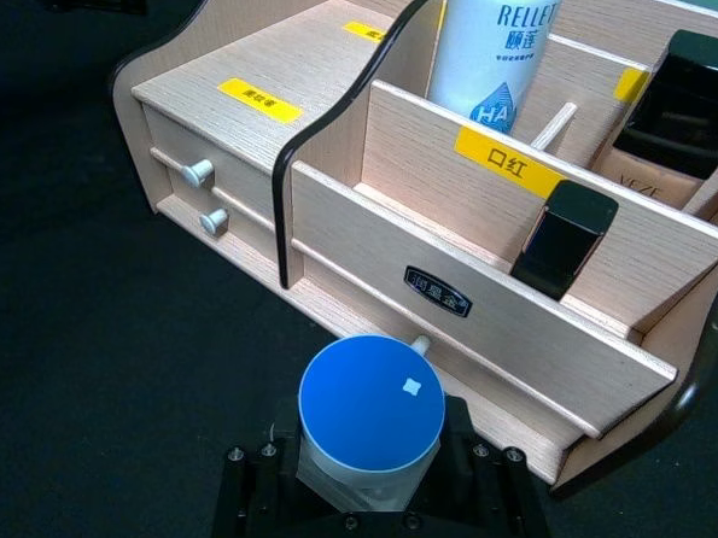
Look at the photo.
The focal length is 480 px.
<question>Range to the point at (398, 354), in metres? Digits only.</question>
<answer>0.159</answer>
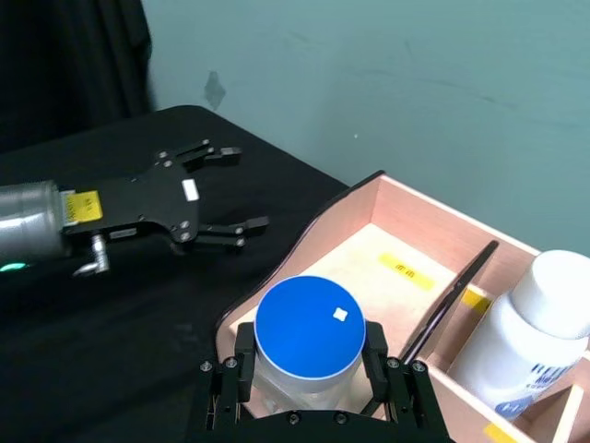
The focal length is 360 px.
<question>Range to the blue-lidded jar located at (309, 341), in metres? Digits only.</question>
<answer>0.147</answer>
